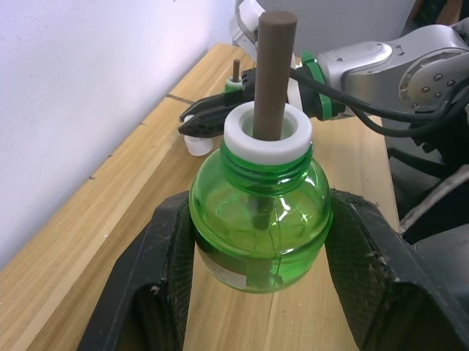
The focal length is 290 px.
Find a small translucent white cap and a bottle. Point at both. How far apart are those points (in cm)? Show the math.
Small translucent white cap: pixel (199, 146), depth ≈ 29.5 cm
Bottle: pixel (259, 195), depth ≈ 7.3 cm
Gap in the image plane ≈ 5.3 cm
Depth gap = 29.5 − 7.3 = 22.2 cm
Total distance = √(gap in the image plane² + depth gap²) = √(5.3² + 22.2²) = 22.8 cm
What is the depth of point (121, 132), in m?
0.320
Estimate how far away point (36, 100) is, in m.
0.211
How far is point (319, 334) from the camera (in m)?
0.182
